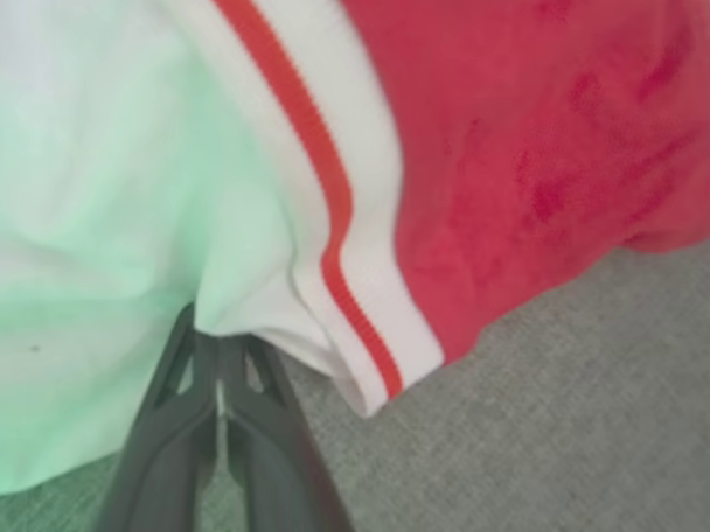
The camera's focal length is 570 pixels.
1. I'm wondering how far the spot at pixel (547, 217) is from the spot at pixel (492, 494). (in inches) Number only.
2.2
2. I'm wondering how far the spot at pixel (562, 254) is from the spot at pixel (49, 295). (in inches) Number only.
3.7
3. I'm wondering how far the spot at pixel (681, 387) is from the spot at pixel (484, 327). (in inches) Number only.
2.0
4. What's the distance to the spot at pixel (49, 295) from the camera position (inches)? Number only.
3.4
5. which is nearer, the spot at pixel (681, 387) or the spot at pixel (4, 384)
spot at pixel (4, 384)
6. What's the camera's distance to the spot at pixel (492, 494) (inches)? Number only.
4.7
